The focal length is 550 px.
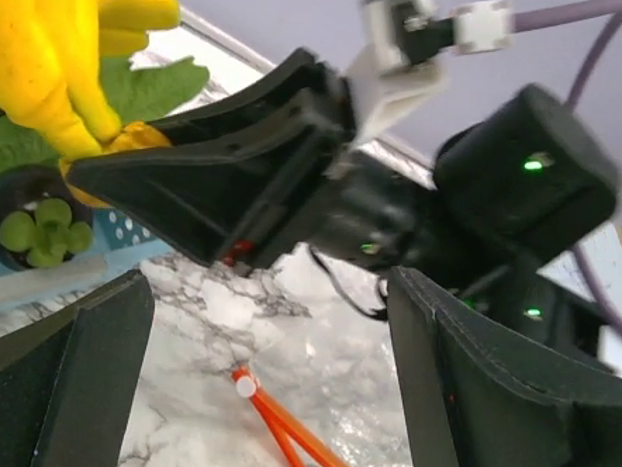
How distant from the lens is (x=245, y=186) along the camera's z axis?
248mm

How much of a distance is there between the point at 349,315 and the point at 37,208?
362mm

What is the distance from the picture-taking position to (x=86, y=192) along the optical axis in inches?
10.14

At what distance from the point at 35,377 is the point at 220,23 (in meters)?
0.684

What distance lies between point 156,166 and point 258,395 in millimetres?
246

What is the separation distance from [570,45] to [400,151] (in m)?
0.271

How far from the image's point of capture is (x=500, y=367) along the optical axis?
81 millimetres

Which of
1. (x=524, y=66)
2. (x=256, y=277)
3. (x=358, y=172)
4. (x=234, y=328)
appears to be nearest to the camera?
(x=358, y=172)

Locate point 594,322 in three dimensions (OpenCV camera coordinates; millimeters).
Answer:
(149, 47, 296)

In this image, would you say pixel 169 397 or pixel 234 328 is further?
pixel 234 328

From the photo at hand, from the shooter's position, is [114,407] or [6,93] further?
[6,93]

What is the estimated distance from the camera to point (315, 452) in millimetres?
408

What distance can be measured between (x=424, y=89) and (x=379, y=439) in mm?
403

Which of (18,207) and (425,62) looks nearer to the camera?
(425,62)

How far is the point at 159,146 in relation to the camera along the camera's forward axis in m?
0.259

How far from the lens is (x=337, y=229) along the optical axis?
0.873ft

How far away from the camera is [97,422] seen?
0.107 metres

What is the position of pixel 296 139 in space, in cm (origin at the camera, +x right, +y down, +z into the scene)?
(-0.6, -3.9, 23.0)

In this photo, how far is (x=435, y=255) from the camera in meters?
0.285

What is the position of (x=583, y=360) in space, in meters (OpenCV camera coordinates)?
(0.131, 0.061, 0.270)

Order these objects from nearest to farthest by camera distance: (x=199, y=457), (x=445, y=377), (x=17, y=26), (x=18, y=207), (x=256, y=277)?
1. (x=445, y=377)
2. (x=17, y=26)
3. (x=18, y=207)
4. (x=199, y=457)
5. (x=256, y=277)

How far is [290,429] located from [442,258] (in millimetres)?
204

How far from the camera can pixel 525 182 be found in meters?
0.250
